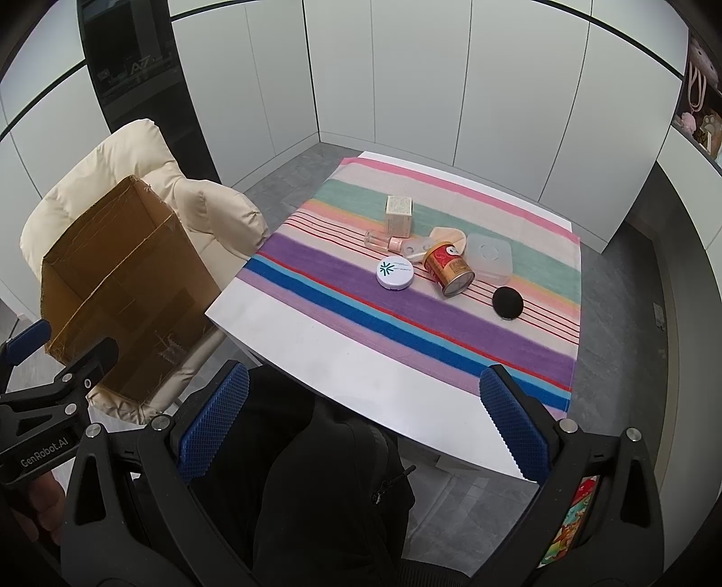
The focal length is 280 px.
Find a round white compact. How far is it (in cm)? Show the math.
Position in the image: (395, 272)
Endpoints: (376, 273), (414, 273)
Apparent span = 414 - 376 = 38 px
Physical span ~ 5.7 cm
Depth = focal length * physical span / apparent span = 280 * 5.7 / 38 = 42.0 cm
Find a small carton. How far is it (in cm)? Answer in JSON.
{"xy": [399, 216], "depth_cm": 43.9}
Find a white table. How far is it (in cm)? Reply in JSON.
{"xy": [324, 343], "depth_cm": 36.9}
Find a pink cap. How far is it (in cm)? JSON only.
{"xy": [395, 244], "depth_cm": 44.3}
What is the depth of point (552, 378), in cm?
31.3
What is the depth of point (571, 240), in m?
0.465
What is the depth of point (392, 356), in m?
0.354
